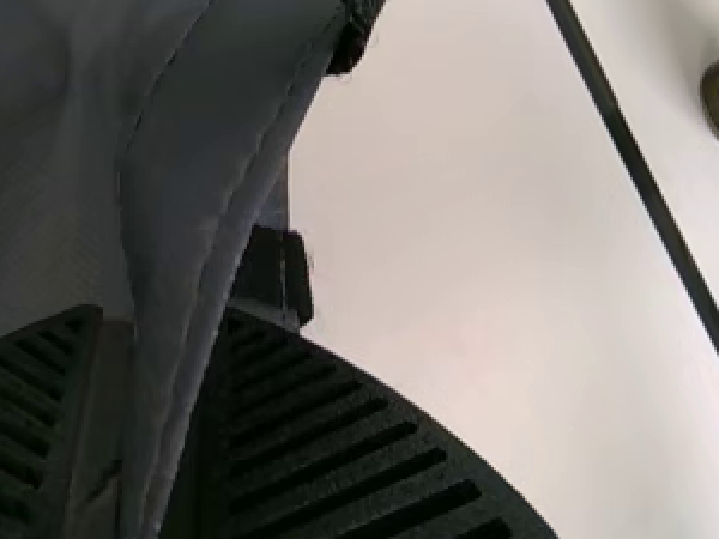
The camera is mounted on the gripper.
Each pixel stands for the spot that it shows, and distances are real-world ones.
| distance between point (391, 209) and point (624, 386) | 15.5 centimeters |
| depth to point (511, 94) | 49.4 centimeters |
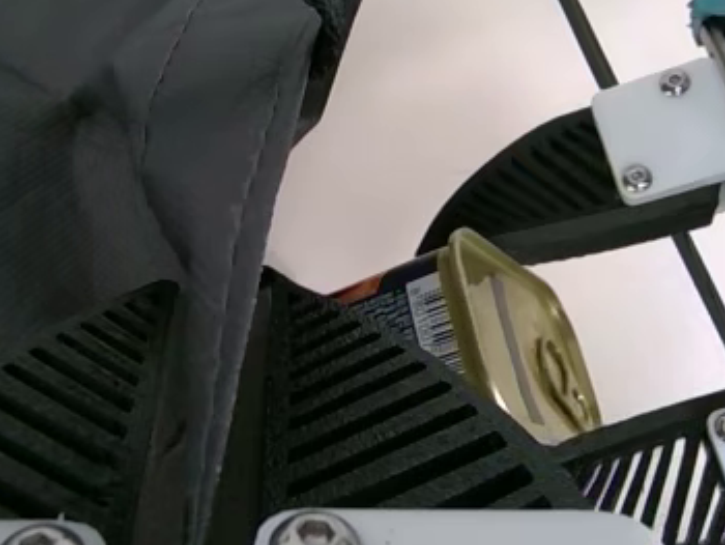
| distance between point (670, 384) and point (299, 208) | 25.3 centimeters |
| depth to point (684, 255) | 52.5 centimeters |
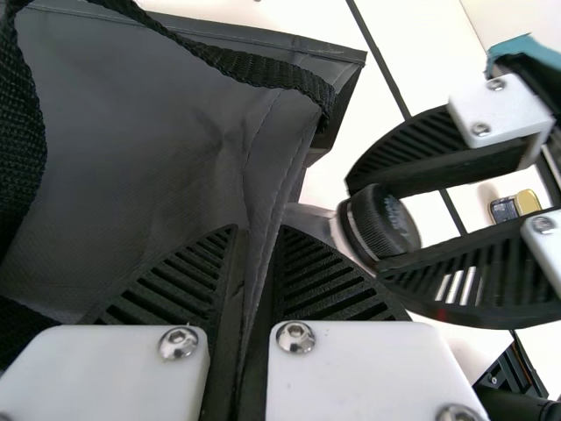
| distance between point (451, 20) and point (184, 87) | 61.7 centimeters |
| depth to point (330, 204) | 41.0 centimeters |
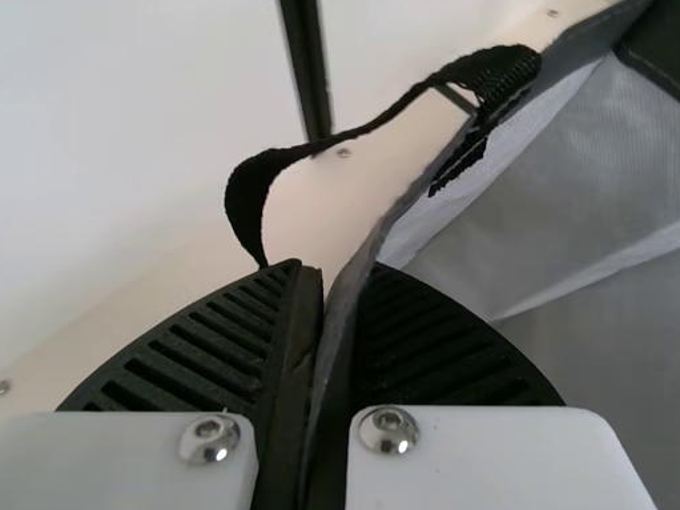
| distance between point (8, 413) and point (333, 191) | 39.5 centimeters |
| depth to point (61, 354) | 54.2 centimeters |
